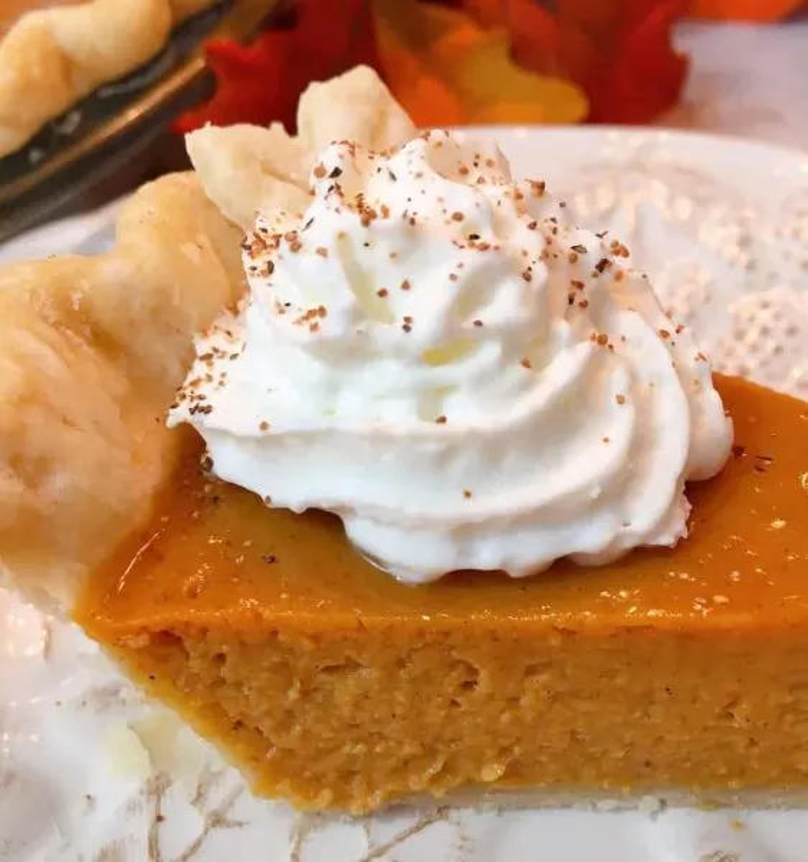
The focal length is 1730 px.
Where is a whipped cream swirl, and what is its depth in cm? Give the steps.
Location: (455, 369)
Endpoints: (248, 296), (722, 464)
Size in pixels = √((722 - 248)² + (464 - 296)²) = 503 px
Real size ≈ 5.2 cm
Depth = focal length · real size / size in pixels = 1730 · 5.2 / 503 = 17.9 cm
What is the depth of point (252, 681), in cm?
18.8
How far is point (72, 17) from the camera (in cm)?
25.3
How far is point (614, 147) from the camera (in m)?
0.26
